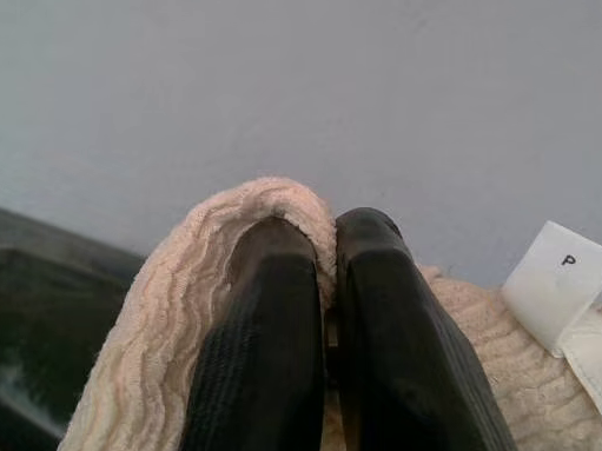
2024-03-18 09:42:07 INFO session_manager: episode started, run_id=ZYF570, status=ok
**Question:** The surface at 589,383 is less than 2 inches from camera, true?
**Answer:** No.

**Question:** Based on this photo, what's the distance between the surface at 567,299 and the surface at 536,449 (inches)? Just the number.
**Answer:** 1.1

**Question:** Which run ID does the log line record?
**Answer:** The log line records the run ID ZYF570.

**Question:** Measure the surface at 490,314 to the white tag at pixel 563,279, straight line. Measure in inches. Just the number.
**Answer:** 0.6

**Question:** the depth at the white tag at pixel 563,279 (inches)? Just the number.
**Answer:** 3.7

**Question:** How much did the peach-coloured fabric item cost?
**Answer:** Can't tell from the photo.

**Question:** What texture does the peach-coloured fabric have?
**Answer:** It has a soft, ribbed texture with wavy raised ridges.

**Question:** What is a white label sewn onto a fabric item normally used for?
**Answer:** It is normally used to give information such as the size, material or care instructions.

